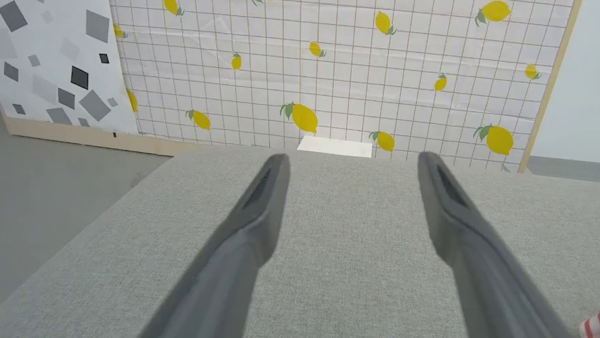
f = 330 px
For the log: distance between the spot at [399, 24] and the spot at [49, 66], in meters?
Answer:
approx. 1.135 meters
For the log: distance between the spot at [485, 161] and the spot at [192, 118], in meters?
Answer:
approx. 0.948 meters
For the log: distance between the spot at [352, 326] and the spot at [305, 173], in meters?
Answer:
approx. 0.230 meters
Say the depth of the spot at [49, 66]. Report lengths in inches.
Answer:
approx. 44.5 inches
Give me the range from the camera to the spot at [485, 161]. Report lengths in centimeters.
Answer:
approx. 94.9 centimeters
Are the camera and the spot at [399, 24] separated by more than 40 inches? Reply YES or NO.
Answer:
NO
